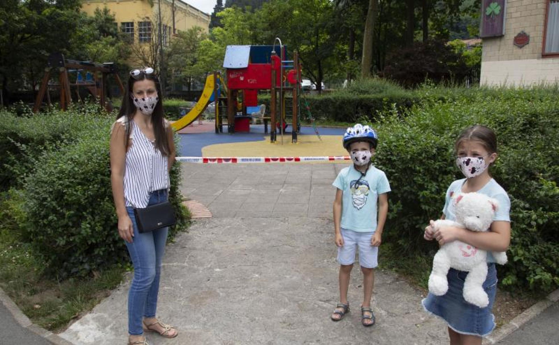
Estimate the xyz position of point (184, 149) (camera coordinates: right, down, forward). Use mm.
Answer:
(-2912, -720, 14352)

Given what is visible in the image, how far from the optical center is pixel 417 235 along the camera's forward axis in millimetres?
4461

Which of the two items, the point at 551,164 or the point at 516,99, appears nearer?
the point at 551,164

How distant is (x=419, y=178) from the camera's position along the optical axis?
415 cm

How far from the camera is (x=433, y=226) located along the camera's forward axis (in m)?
2.33

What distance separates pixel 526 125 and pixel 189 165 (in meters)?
7.15

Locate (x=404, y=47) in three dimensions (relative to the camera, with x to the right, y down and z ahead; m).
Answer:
(8.37, -8.39, 31.38)

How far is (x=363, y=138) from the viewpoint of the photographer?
10.6 ft

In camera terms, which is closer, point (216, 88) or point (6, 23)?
point (216, 88)

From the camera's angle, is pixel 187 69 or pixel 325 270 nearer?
pixel 325 270

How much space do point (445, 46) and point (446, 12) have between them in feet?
35.1

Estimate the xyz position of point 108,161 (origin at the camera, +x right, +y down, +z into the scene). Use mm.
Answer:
(-1616, -103, 4402)

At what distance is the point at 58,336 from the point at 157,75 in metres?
2.07

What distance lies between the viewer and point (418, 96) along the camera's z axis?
695 inches

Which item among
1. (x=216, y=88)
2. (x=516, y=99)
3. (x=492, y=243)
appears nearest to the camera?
(x=492, y=243)

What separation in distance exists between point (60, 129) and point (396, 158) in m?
4.75

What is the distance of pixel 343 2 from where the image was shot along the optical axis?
36.0 meters

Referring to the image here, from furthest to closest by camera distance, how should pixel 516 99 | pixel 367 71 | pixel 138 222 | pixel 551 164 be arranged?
pixel 367 71 → pixel 516 99 → pixel 551 164 → pixel 138 222

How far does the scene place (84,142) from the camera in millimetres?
4809

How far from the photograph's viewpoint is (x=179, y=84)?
5553 centimetres

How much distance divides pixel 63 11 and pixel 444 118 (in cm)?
2702

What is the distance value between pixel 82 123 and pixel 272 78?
8.39m

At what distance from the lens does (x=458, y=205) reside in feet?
7.47
